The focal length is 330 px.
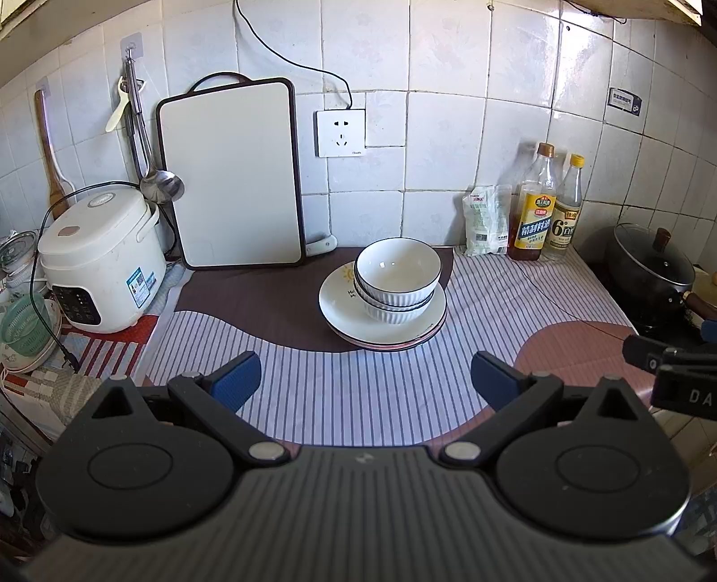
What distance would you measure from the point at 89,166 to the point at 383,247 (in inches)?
27.02

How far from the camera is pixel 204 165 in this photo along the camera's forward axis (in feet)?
1.880

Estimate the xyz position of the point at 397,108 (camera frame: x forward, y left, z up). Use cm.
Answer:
(56.6, -6.9, 31.2)

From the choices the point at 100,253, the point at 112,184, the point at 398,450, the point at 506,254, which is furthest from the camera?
the point at 506,254

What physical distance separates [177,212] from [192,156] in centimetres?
12.4

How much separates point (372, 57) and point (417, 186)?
27.4cm

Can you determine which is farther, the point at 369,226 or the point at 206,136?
the point at 369,226

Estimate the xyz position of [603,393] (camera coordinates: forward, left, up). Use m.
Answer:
(0.072, -0.068, -0.032)

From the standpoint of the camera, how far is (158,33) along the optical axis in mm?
423

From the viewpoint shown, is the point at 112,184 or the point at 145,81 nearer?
the point at 145,81

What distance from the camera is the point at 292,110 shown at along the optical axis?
1.761 ft

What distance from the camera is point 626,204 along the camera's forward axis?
27.05 inches

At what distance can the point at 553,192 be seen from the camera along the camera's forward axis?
61.0 cm

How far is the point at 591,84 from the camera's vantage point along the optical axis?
1.659 feet

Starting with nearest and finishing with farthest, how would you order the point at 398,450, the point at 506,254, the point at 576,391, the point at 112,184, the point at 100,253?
the point at 398,450, the point at 576,391, the point at 100,253, the point at 112,184, the point at 506,254

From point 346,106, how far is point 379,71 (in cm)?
9.1

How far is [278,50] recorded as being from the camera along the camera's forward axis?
1.593ft

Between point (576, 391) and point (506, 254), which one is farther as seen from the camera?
point (506, 254)

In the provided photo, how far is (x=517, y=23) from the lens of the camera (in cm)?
44.8

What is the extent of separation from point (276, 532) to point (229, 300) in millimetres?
610

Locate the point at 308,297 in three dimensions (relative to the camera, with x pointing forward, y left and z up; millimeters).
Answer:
(610, 93, -35)

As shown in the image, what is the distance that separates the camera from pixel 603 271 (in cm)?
65.7

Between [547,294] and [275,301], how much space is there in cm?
53.1
